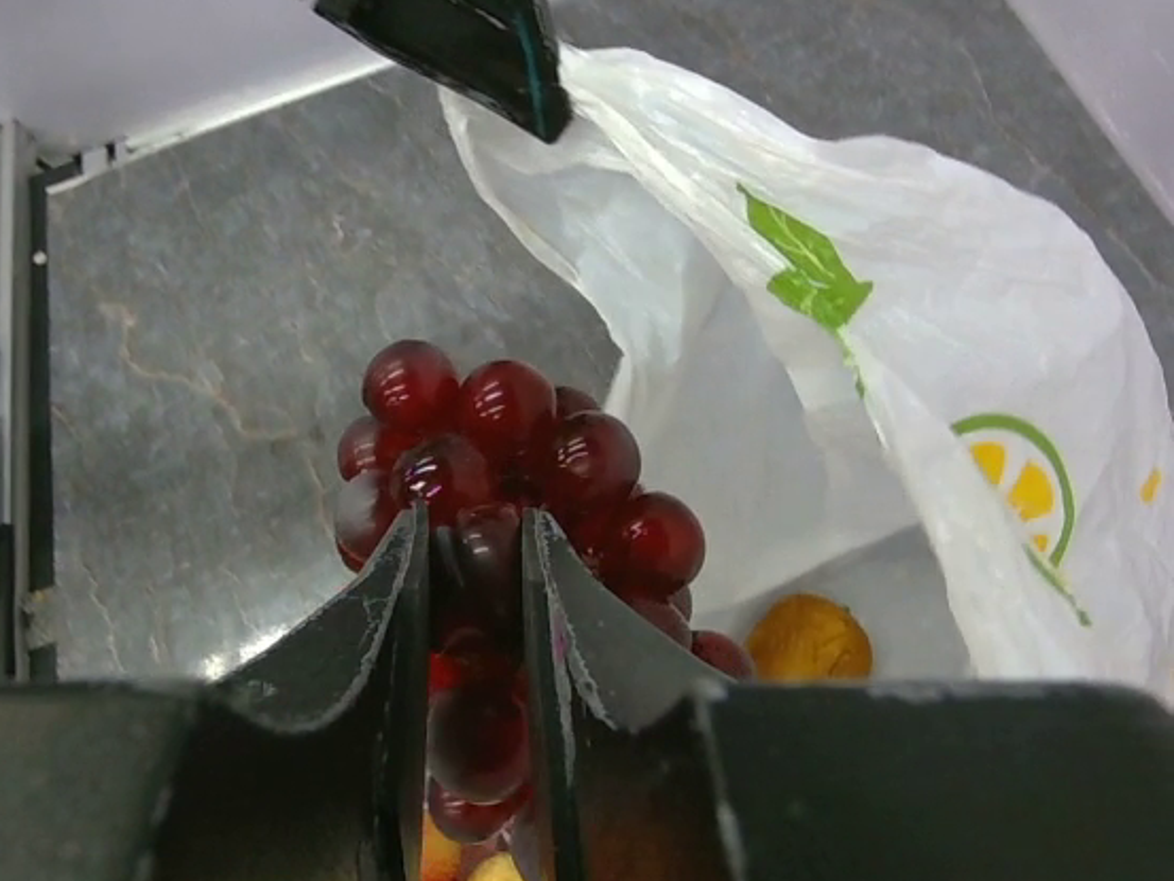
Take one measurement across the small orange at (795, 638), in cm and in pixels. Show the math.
True size ~ 5.2 cm
Endpoints: (746, 638), (867, 638)
Apparent size = 867 - 746 = 121 px
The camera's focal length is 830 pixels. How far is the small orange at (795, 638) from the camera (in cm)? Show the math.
Distance = focal length * true size / apparent size = 830 * 5.2 / 121 = 35.7 cm
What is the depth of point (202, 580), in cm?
50.4
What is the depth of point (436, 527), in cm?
15.1
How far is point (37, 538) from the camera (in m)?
0.547
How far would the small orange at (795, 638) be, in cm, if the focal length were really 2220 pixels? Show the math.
Distance = focal length * true size / apparent size = 2220 * 5.2 / 121 = 95.4 cm
